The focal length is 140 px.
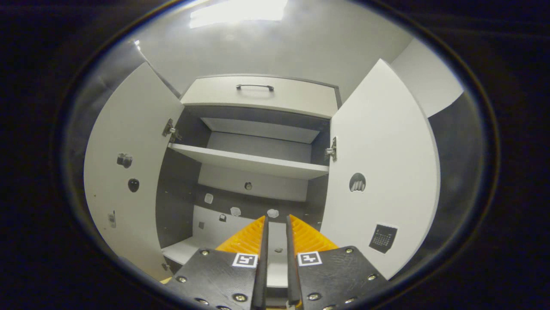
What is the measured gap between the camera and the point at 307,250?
0.077 metres

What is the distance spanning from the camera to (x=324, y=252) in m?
0.065

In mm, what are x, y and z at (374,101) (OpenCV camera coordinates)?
(159, -103, 163)

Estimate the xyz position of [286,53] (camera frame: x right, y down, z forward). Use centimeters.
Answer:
(8.1, -88.4, 75.1)

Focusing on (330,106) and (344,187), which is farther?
(330,106)

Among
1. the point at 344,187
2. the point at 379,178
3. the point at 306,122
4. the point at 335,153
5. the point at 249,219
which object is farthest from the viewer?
the point at 249,219

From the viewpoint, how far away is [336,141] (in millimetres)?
311

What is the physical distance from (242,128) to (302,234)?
0.529 m

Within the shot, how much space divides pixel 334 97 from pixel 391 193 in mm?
381

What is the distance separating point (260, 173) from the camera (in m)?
0.594

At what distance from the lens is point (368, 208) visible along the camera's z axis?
0.501 feet

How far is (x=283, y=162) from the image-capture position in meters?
0.313

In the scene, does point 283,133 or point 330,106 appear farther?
point 283,133

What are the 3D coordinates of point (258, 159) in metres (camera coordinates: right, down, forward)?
(-0.039, 0.004, 0.316)

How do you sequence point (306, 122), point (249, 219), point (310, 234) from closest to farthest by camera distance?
point (310, 234)
point (306, 122)
point (249, 219)

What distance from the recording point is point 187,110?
15.14 inches

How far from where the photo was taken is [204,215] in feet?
1.712

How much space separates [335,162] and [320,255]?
0.270 m

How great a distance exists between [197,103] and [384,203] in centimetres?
52.1

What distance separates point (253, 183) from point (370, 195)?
48.7cm

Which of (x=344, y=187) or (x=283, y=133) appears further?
(x=283, y=133)

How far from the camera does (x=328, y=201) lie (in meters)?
0.293

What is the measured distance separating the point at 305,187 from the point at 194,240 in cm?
61.6
